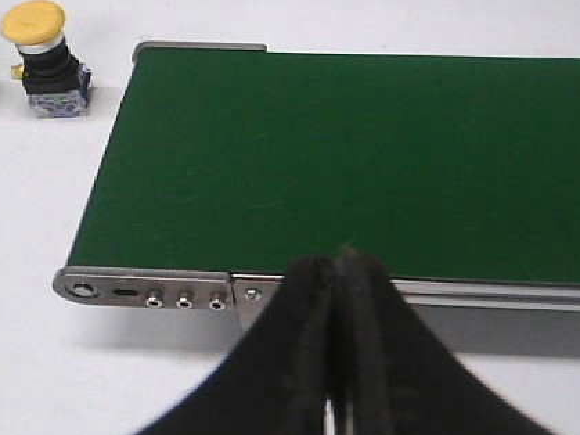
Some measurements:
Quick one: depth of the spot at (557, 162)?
Depth: 34.0 cm.

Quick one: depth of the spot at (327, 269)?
Depth: 10.6 cm.

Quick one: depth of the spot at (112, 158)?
Depth: 35.6 cm.

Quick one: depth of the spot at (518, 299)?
Depth: 30.9 cm.

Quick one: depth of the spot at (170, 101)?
Depth: 37.7 cm.

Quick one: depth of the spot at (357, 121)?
Depth: 36.4 cm.

